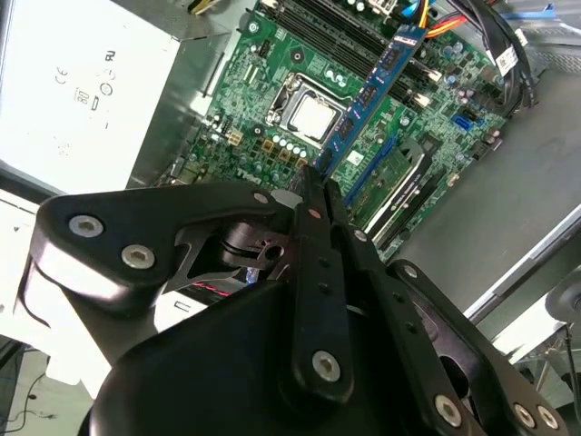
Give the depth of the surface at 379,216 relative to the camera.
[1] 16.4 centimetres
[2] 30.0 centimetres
[2]
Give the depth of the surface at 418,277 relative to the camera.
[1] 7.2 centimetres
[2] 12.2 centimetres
[2]
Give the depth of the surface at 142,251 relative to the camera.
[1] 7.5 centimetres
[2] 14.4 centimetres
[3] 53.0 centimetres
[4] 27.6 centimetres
[1]
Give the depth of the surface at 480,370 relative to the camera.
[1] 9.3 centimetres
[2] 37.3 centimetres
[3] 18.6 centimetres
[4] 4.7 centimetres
[1]
